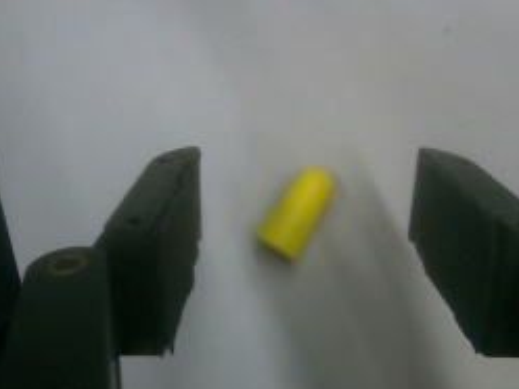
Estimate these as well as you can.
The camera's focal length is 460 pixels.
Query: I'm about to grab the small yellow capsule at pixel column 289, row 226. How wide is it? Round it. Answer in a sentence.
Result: Measured across, the small yellow capsule at pixel column 289, row 226 comes to 0.01 m.
